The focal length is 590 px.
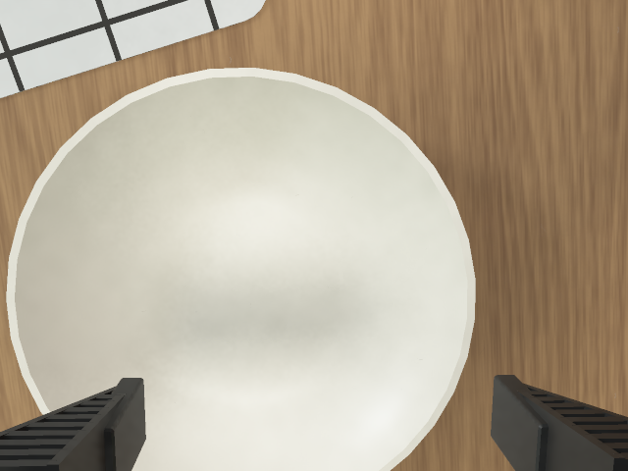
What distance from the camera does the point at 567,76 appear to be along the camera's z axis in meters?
0.245

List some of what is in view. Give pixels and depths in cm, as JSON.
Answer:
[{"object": "bowl", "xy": [246, 276], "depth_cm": 24.7}]

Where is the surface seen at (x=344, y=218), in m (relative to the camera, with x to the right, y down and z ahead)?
(0.013, -0.007, 0.244)

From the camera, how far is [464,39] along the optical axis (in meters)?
0.240

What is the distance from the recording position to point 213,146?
0.231 meters

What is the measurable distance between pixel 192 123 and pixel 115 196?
0.043 meters

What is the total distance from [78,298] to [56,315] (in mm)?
10

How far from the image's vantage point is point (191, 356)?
9.88 inches

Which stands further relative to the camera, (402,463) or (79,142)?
(402,463)

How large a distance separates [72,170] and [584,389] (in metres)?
0.233

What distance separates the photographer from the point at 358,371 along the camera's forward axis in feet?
0.821

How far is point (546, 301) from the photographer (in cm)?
25.9

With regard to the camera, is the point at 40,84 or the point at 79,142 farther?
the point at 40,84

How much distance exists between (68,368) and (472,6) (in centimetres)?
21.4

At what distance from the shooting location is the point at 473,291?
22.2cm

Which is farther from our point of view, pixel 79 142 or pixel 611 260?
pixel 611 260

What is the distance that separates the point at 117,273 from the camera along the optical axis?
24.1cm

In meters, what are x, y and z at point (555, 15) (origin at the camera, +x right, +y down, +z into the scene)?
(0.097, -0.088, 0.241)
